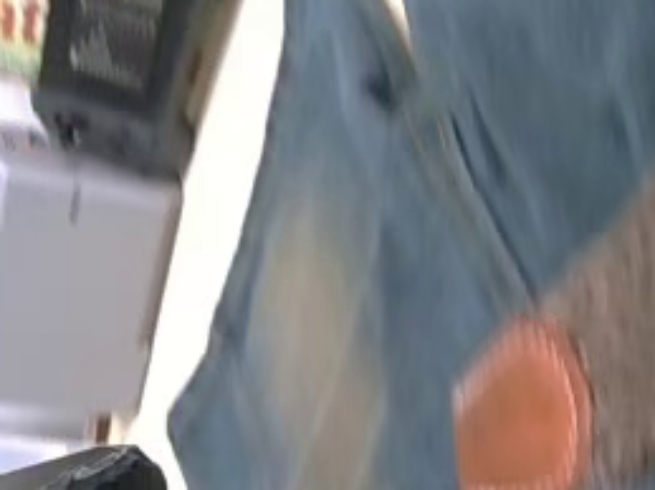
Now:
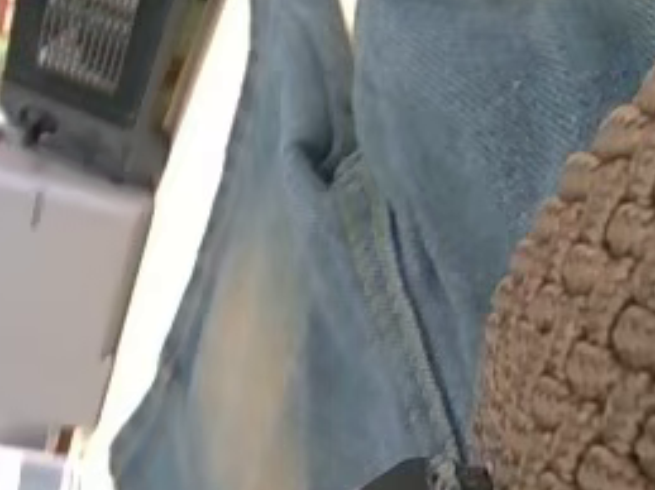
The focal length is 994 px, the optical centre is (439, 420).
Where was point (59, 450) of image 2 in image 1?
[99, 438]
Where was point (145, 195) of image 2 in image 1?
[173, 186]
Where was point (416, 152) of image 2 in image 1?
[478, 62]
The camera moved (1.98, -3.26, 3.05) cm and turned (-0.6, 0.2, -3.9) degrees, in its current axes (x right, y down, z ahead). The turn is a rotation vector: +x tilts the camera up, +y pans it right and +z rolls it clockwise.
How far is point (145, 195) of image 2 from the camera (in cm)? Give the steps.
In image 1: (173, 186)
Lens distortion: small
Corrected for the turn = (173, 186) rotated by (0.6, -0.2, 3.9) degrees = (186, 157)
Parallax in x = 186 - 145 = 41 px
Pixels from centre = 186 - 439 = -253 px
Depth = (focal length * move right - pixels from centre * move ahead) / parallax = (994 * 1.98 - (-253) * 3.05) / 41 = (1968.12 - (-771.65)) / 41 = 2739.77 / 41 = 66.8 cm
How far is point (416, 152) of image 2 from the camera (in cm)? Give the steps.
In image 1: (478, 62)
Lens distortion: small
Corrected for the turn = (478, 62) rotated by (0.6, -0.2, 3.9) degrees = (499, 54)
Parallax in y = 54 - 152 = -98 px
Pixels from centre = 54 - 420 = -366 px
Depth = (focal length * move down - pixels from centre * move ahead) / parallax = (994 * (-3.26) - (-366) * 3.05) / (-98) = (-3240.44 - (-1116.3)) / (-98) = -2124.14 / (-98) = 21.7 cm
